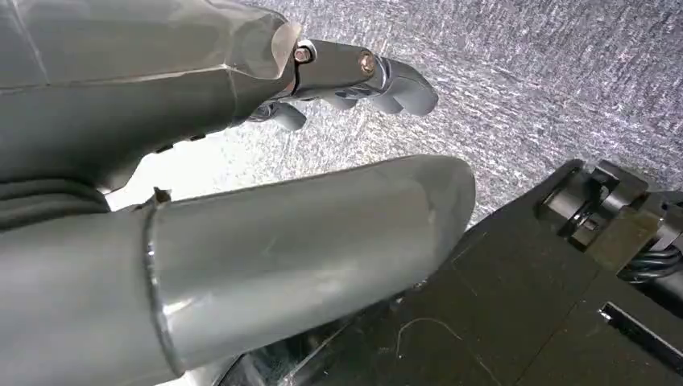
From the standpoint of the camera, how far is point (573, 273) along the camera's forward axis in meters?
0.132

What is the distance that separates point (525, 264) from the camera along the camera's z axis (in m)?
0.134

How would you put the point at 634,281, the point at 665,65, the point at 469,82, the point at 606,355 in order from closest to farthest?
the point at 606,355 < the point at 634,281 < the point at 665,65 < the point at 469,82

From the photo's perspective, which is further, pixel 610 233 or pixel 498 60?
pixel 498 60

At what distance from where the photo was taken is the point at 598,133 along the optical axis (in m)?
0.464

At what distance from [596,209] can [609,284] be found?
0.065 metres

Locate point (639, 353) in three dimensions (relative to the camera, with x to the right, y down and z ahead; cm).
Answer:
(9.8, 5.4, 11.5)

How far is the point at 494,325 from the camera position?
0.117 metres

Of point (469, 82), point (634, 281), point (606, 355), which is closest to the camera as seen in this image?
point (606, 355)

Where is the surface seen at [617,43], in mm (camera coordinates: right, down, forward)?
(351, -197, 443)

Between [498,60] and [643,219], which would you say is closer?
[643,219]

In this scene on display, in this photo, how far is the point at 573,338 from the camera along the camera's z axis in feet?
0.380

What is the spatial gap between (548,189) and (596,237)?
0.029m

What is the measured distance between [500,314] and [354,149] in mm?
652

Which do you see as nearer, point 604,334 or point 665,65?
point 604,334

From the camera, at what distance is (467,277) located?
0.129 meters

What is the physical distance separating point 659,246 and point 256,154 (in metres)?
0.934

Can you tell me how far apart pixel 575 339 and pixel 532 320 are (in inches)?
0.56

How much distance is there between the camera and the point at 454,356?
0.110 m

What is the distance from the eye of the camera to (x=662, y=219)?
14.4cm

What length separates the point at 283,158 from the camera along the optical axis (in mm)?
906

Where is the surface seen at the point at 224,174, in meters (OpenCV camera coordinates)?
(-0.400, -0.068, 1.119)

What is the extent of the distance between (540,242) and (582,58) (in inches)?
18.00
